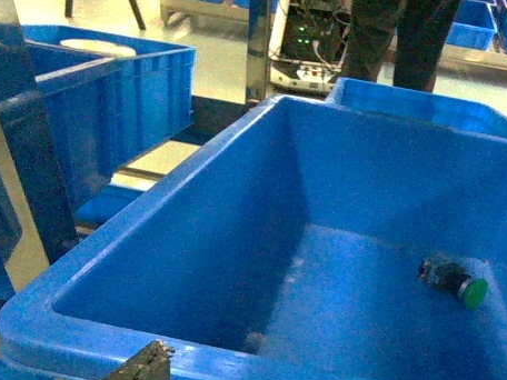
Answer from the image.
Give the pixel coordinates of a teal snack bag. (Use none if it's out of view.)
none

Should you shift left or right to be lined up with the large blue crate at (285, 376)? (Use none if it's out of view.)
Left

